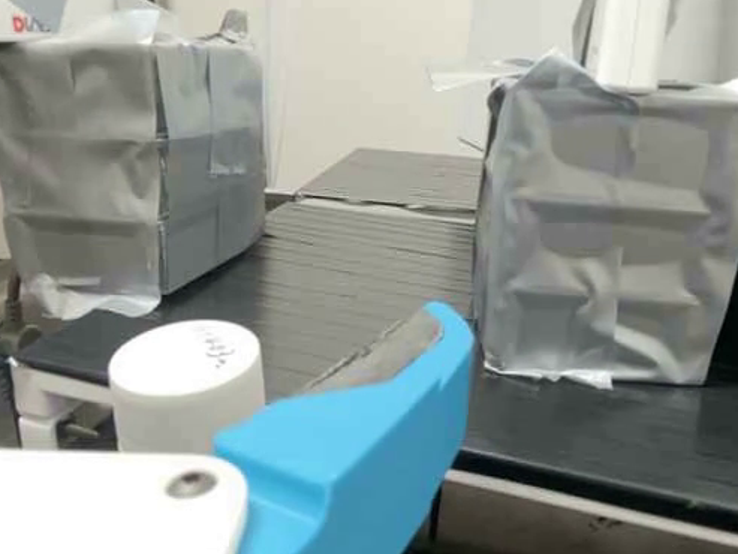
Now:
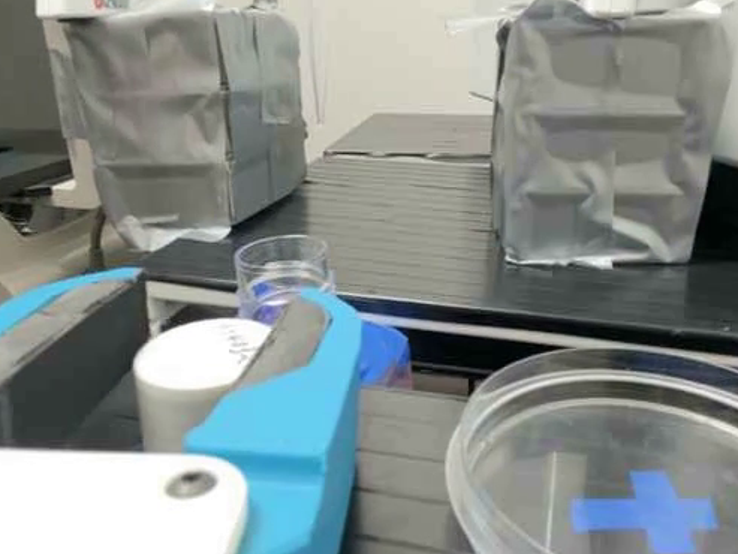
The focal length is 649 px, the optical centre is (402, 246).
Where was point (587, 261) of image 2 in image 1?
[582, 376]
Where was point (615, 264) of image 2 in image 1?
[615, 381]
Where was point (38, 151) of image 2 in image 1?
out of view
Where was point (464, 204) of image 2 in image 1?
[442, 277]
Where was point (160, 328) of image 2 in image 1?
[55, 423]
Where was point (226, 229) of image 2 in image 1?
[155, 301]
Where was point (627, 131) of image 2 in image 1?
[639, 226]
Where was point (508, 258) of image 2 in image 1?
[487, 364]
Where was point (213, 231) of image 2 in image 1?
[139, 301]
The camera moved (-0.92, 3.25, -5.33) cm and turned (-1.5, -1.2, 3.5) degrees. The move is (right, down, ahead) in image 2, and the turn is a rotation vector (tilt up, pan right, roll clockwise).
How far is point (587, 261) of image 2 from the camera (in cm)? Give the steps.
In image 1: (582, 376)
Lens distortion: small
With the camera's turn undone = (582, 376) rotated by (1.5, 1.2, -3.5) degrees = (603, 348)
Parallax in y = 348 - 261 = 87 px
Pixels from centre = 348 - 246 = 102 px
Depth = (focal length * move down - pixels from centre * move ahead) / parallax = (649 * 3.25 - 102 * (-5.33)) / 87 = (2109.25 - (-543.66)) / 87 = 2652.91 / 87 = 30.5 cm
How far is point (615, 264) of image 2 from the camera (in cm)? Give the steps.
In image 1: (615, 381)
Lens distortion: small
With the camera's turn undone = (615, 381) rotated by (1.5, 1.2, -3.5) degrees = (636, 351)
Parallax in y = 351 - 264 = 87 px
Pixels from centre = 351 - 246 = 105 px
Depth = (focal length * move down - pixels from centre * move ahead) / parallax = (649 * 3.25 - 105 * (-5.33)) / 87 = (2109.25 - (-559.65)) / 87 = 2668.9 / 87 = 30.7 cm
